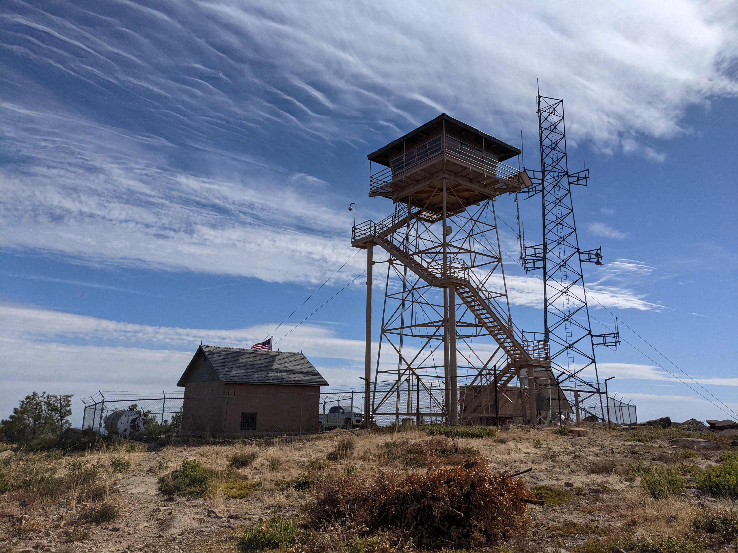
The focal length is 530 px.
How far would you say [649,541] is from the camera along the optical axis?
7.91 metres

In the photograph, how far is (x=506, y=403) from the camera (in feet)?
101

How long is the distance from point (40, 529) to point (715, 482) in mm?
13901

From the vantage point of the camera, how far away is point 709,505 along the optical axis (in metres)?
9.95

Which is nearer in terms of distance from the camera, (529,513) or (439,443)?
(529,513)

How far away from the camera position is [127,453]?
64.2ft

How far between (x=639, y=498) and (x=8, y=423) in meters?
39.3

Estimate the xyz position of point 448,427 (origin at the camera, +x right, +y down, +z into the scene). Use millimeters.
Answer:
(3629, 6919, 24188)

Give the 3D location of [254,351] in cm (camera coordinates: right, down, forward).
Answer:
(-740, 486, 3422)

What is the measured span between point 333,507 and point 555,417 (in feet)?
78.7

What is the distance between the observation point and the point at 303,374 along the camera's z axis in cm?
3303

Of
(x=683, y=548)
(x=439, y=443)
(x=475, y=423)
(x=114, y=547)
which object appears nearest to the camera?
(x=683, y=548)

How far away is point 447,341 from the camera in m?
28.0

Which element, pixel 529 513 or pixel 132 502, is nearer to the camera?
pixel 529 513

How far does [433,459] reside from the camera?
14609 millimetres

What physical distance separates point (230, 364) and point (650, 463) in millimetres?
22648

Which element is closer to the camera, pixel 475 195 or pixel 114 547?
pixel 114 547

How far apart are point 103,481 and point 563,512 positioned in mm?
11497

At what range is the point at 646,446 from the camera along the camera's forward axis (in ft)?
62.2

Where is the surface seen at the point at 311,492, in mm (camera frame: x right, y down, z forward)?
(-1421, 5378, 13109)

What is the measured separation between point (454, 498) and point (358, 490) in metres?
2.08

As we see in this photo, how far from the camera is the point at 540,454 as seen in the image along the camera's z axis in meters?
16.9

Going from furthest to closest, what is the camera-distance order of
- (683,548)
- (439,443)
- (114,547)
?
(439,443) > (114,547) > (683,548)
